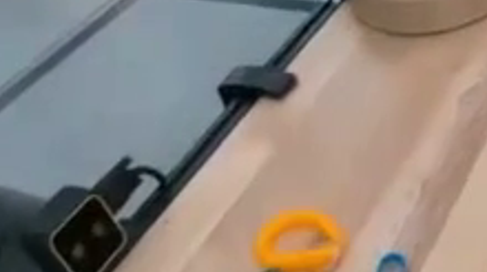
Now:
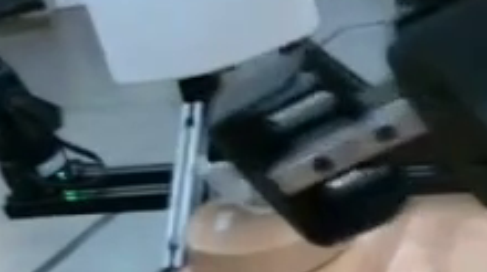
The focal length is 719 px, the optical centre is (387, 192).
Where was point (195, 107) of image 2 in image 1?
out of view
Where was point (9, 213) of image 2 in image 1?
out of view
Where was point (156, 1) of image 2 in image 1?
out of view
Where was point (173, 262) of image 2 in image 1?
out of view
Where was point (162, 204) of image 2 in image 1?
out of view
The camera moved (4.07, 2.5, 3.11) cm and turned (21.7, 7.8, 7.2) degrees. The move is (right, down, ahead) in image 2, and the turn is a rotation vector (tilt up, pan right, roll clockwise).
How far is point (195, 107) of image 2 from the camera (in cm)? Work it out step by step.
Same point in image 1: out of view, so can't triangulate
Depth by eye ≈ 66.0 cm
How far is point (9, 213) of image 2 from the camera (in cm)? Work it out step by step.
Same point in image 1: out of view, so can't triangulate
Depth by eye ≈ 79.7 cm
